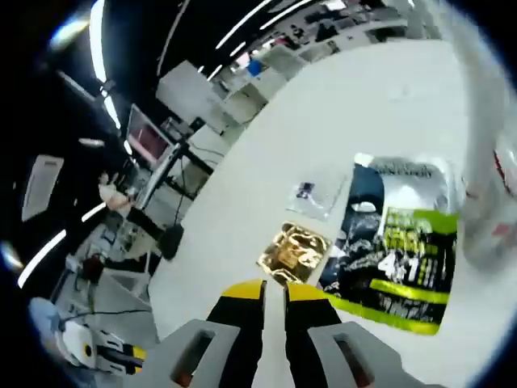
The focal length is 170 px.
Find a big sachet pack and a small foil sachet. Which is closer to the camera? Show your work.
Big sachet pack: pixel (396, 259), depth: about 10.2 cm
Small foil sachet: pixel (295, 253), depth: about 17.2 cm
Comparison: 10.2 < 17.2
Answer: big sachet pack
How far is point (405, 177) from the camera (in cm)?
12.8
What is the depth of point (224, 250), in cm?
24.6
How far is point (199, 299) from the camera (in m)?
0.214
